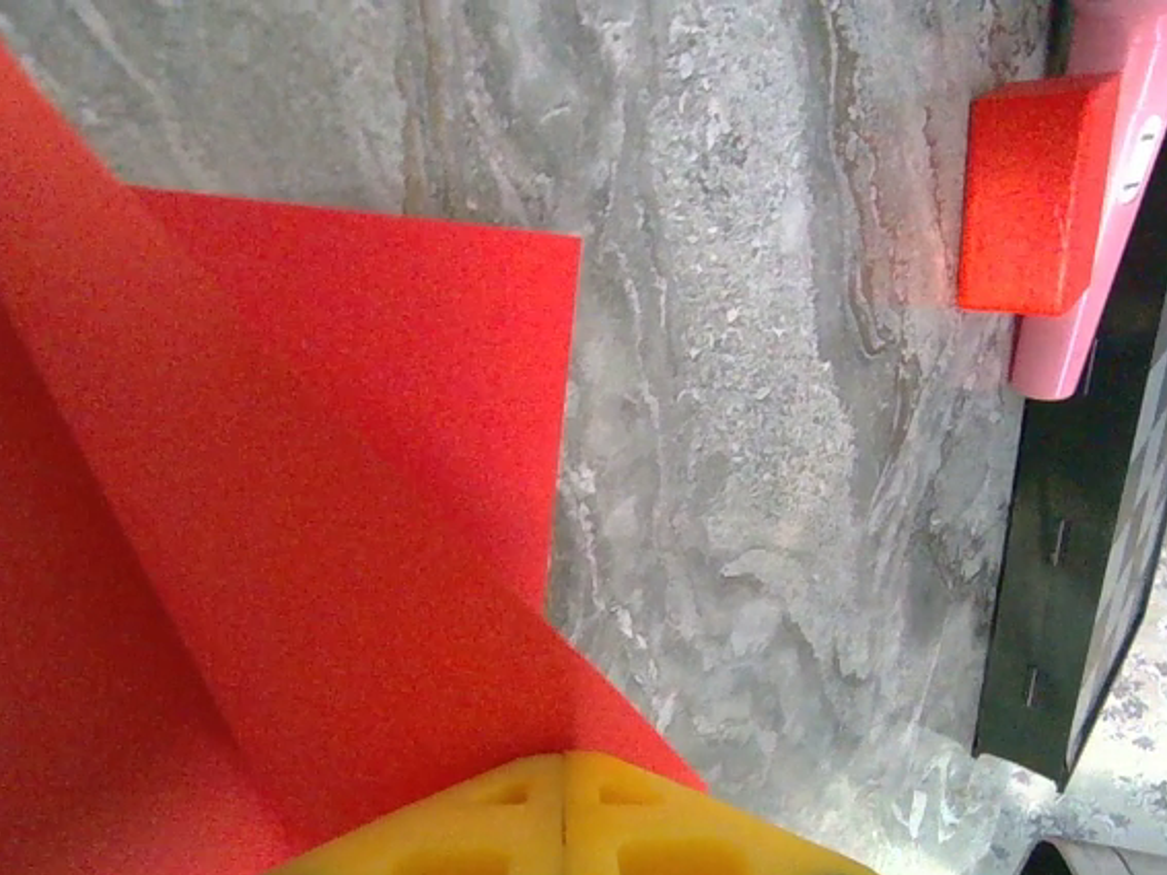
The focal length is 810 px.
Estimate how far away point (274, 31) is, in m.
0.082
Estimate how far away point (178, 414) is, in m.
0.065
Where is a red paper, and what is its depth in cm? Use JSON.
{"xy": [367, 369], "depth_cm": 9.2}
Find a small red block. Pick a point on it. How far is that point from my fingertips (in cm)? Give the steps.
Where the fingertips would meet: pixel (556, 799), depth: about 9.3 cm
Small red block: pixel (1040, 134), depth: about 21.4 cm
Ahead = object depth - fingertip depth = 21.4 - 9.3 = 12.1 cm
Right of the fingertips: about 13.1 cm
Down from the fingertips: about -13.1 cm
Distance = sqrt(ahead^2 + right^2 + down^2) = sqrt(12.1^2 + 13.1^2 + (-13.1)^2) = 22.1 cm
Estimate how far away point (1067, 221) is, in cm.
21.9
